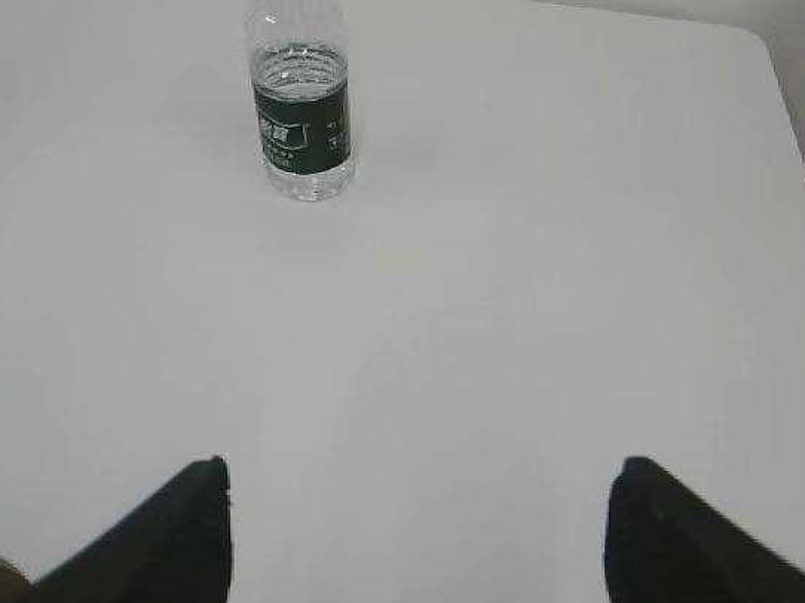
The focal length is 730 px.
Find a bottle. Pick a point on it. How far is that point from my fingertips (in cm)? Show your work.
Where the fingertips would meet: at (416, 482), depth ≈ 12.1 cm
Bottle: at (293, 36), depth ≈ 40.9 cm
Ahead = object depth − fingertip depth = 40.9 − 12.1 = 28.8 cm
Right of the fingertips ≈ -7.2 cm
Down from the fingertips ≈ -18.9 cm
Distance = √(ahead² + right² + down²) = √(28.8² + (-7.2)² + (-18.9)²) = 35.2 cm
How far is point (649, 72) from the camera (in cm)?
61.9
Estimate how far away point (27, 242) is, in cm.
44.2
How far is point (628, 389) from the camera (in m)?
0.415
